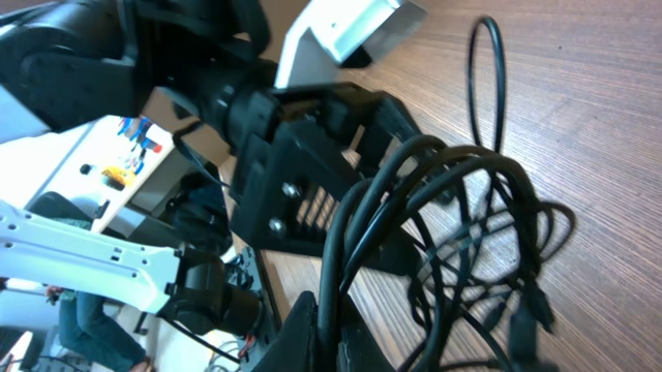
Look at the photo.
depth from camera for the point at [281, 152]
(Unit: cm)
14.0 centimetres

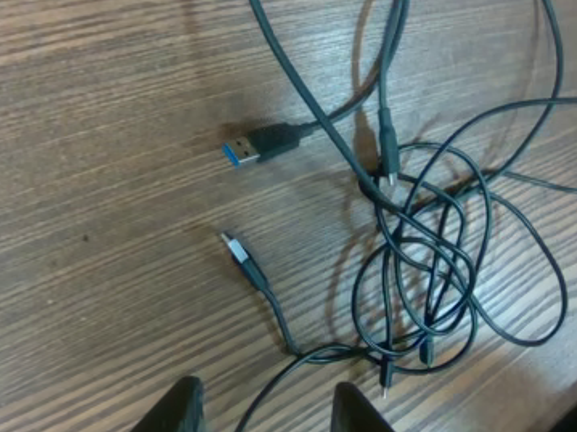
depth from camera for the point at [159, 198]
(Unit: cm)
22.2 centimetres

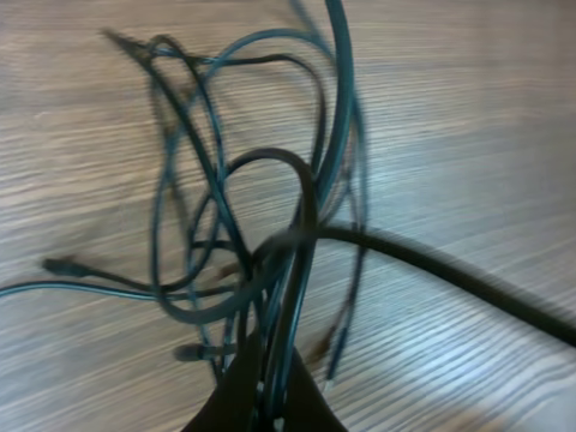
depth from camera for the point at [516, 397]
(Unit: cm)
35.4 centimetres

